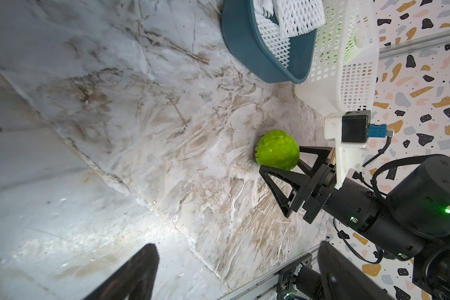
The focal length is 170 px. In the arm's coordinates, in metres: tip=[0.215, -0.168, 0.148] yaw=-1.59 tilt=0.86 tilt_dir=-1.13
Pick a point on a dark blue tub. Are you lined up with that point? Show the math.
Dark blue tub: pixel (243, 39)
Where the gripper would land if lowered vertically: (149, 192)
Offset right in the image ≈ 0.103 m
Offset up in the image ≈ 0.168 m
Image right, in the arm's axes = (cos(yaw), sin(yaw)) = (cos(-1.59), sin(-1.59)) = (-0.019, -1.000)
Image up, in the arm's axes = (-sin(yaw), cos(yaw)) = (1.000, -0.019)
Move = offset right * image right + offset up * image up = 0.103 * (-0.019, -1.000) + 0.168 * (1.000, -0.019) = (0.166, -0.106) m
Target = tip + move = (0.215, -0.168) + (0.166, -0.106) = (0.381, -0.274) m
Distance to move = sqrt(0.166^2 + (-0.106)^2) = 0.197 m
Lined up (within 0.02 m)? 0.197 >= 0.02, so no
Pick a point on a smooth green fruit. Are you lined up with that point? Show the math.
Smooth green fruit: pixel (277, 150)
Where the gripper would land if lowered vertically: (149, 192)
Offset right in the image ≈ 0.166 m
Offset up in the image ≈ 0.035 m
Image right, in the arm's axes = (cos(yaw), sin(yaw)) = (cos(-1.59), sin(-1.59)) = (-0.019, -1.000)
Image up, in the arm's axes = (-sin(yaw), cos(yaw)) = (1.000, -0.019)
Move = offset right * image right + offset up * image up = 0.166 * (-0.019, -1.000) + 0.035 * (1.000, -0.019) = (0.032, -0.167) m
Target = tip + move = (0.215, -0.168) + (0.032, -0.167) = (0.247, -0.335) m
Distance to move = sqrt(0.032^2 + (-0.167)^2) = 0.170 m
Lined up (within 0.02 m)? 0.170 >= 0.02, so no
